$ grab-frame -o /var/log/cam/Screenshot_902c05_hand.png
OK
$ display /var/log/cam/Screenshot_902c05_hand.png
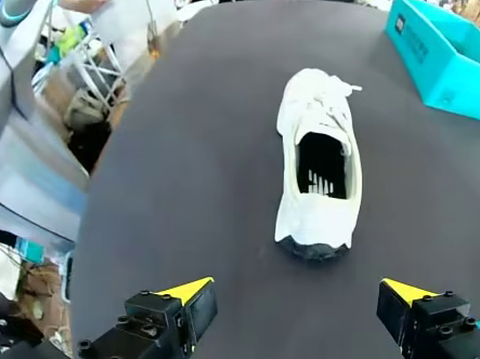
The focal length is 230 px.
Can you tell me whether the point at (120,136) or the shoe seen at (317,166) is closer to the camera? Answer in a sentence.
Of the point at (120,136) and the shoe seen at (317,166), the shallower in depth is the shoe seen at (317,166).
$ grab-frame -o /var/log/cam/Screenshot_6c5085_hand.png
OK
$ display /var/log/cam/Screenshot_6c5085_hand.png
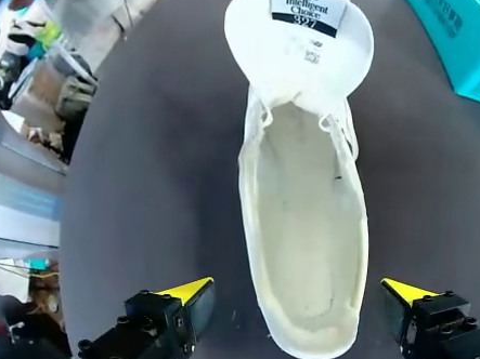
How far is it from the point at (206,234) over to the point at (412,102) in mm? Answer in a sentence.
The 3D distance between the point at (206,234) and the point at (412,102) comes to 296 millimeters.
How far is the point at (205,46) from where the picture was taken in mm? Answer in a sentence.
From where the picture was taken, the point at (205,46) is about 333 millimeters away.
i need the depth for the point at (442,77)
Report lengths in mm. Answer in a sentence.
From the lens, the point at (442,77) is about 214 millimeters away.
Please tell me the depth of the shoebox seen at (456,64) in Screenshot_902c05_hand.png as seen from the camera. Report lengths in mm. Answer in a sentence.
From where the picture was taken, the shoebox seen at (456,64) in Screenshot_902c05_hand.png is about 214 millimeters away.
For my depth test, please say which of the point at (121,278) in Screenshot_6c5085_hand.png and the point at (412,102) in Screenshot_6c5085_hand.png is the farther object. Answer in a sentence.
Of the two, the point at (121,278) in Screenshot_6c5085_hand.png and the point at (412,102) in Screenshot_6c5085_hand.png, the farther is the point at (121,278) in Screenshot_6c5085_hand.png.
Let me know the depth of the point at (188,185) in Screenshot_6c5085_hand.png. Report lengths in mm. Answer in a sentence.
The camera sees the point at (188,185) in Screenshot_6c5085_hand.png at a depth of 258 millimeters.
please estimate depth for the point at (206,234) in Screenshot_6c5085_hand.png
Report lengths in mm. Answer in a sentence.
In camera coordinates, the point at (206,234) in Screenshot_6c5085_hand.png has a depth of 235 millimeters.
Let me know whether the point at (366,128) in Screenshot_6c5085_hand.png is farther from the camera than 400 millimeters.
no
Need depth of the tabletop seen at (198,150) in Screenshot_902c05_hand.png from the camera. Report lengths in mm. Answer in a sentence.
The tabletop seen at (198,150) in Screenshot_902c05_hand.png lies at roughly 360 millimeters from the camera.
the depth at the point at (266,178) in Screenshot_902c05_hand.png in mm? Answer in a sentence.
The point at (266,178) in Screenshot_902c05_hand.png sits 311 millimeters from the camera.
